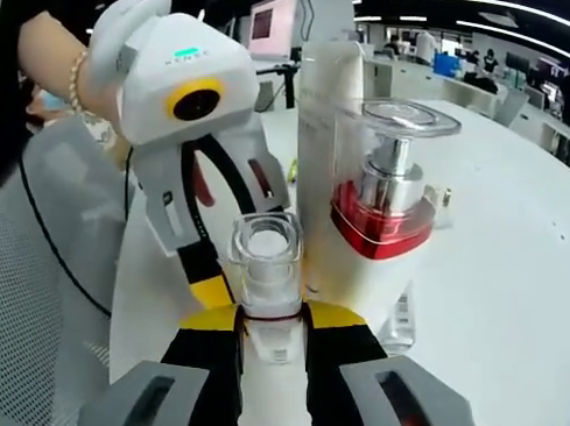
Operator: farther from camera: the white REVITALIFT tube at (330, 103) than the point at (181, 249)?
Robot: No
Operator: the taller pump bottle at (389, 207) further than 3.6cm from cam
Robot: Yes
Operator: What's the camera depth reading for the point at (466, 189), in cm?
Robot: About 31.9cm
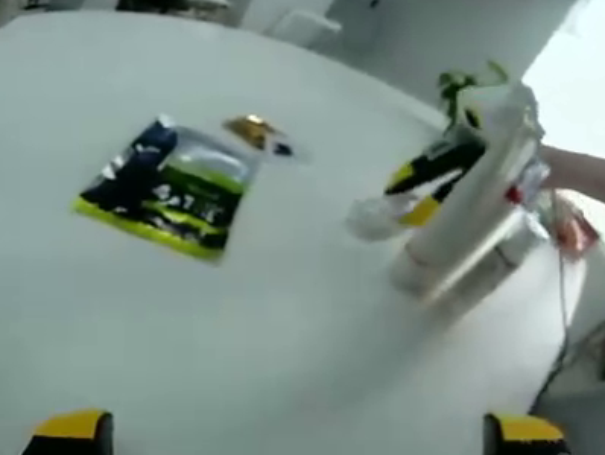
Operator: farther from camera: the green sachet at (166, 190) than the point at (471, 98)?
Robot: No
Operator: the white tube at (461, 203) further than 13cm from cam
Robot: Yes
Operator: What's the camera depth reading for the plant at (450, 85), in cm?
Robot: About 93.2cm
